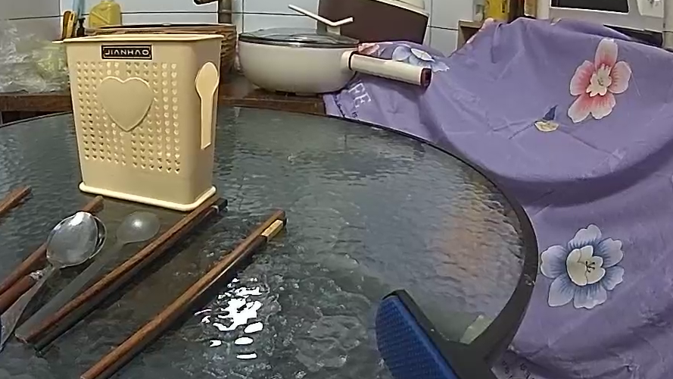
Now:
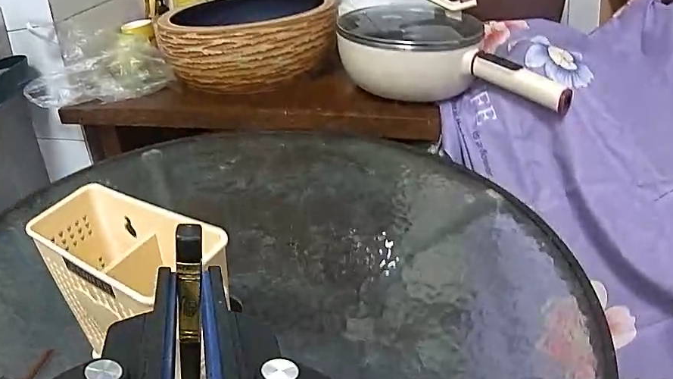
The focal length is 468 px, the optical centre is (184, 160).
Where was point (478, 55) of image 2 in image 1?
[354, 53]
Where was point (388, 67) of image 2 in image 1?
[281, 63]
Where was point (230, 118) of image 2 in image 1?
hidden
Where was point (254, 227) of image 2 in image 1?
hidden
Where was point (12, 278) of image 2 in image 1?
out of view
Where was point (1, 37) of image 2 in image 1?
out of view
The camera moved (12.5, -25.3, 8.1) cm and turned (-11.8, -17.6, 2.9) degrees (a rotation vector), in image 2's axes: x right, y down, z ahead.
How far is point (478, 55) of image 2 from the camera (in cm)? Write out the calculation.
Same point in image 1: (354, 53)
Lens distortion: too large to triangulate
Estimated depth ≈ 63.6 cm
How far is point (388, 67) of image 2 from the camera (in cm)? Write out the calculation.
Same point in image 1: (281, 63)
Lens distortion: too large to triangulate
Estimated depth ≈ 70.6 cm
